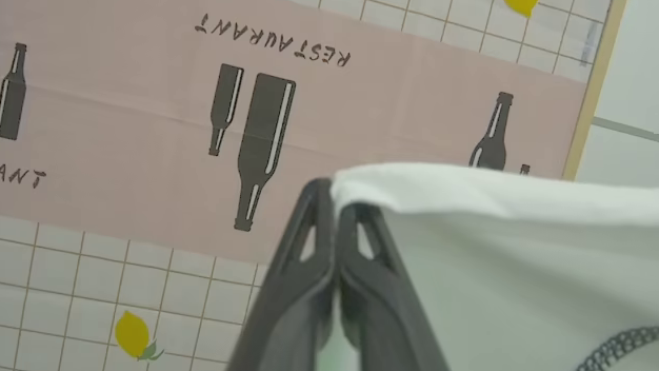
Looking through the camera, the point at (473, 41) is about 57 cm away.
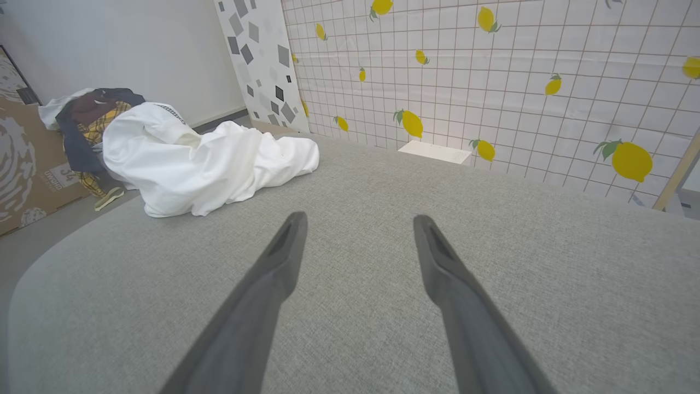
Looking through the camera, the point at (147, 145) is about 29 cm away.
